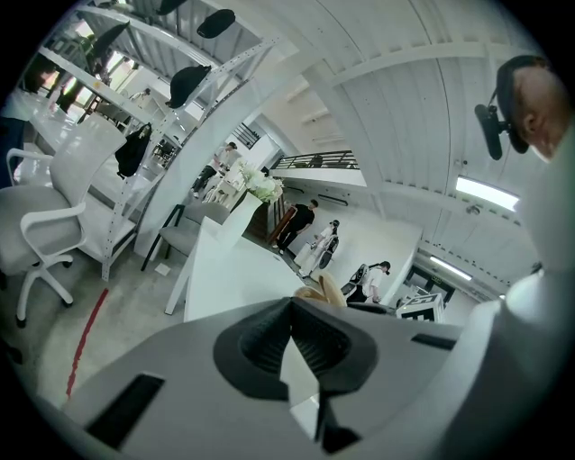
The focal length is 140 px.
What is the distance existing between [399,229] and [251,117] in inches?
277.81

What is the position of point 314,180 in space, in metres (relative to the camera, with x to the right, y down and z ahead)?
(0.762, -1.427, 3.721)

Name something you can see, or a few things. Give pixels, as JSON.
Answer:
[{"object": "box", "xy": [322, 291]}]

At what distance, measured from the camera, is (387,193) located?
2427 millimetres

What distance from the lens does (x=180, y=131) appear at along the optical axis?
4320 millimetres

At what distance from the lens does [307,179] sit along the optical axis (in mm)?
3968

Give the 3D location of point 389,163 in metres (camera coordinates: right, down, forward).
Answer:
(1.710, -1.119, 1.814)

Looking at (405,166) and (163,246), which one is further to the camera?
(405,166)

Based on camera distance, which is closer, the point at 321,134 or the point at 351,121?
the point at 351,121

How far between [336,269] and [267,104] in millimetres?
7057

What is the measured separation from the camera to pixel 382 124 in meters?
1.337

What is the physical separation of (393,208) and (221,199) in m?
4.030

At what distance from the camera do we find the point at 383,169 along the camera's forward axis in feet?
6.647

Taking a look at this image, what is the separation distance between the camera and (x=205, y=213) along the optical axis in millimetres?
1144

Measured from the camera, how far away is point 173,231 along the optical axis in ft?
2.808

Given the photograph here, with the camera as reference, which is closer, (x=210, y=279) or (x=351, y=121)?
(x=210, y=279)

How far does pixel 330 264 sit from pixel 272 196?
327.3cm

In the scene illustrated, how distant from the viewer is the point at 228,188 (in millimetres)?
2827
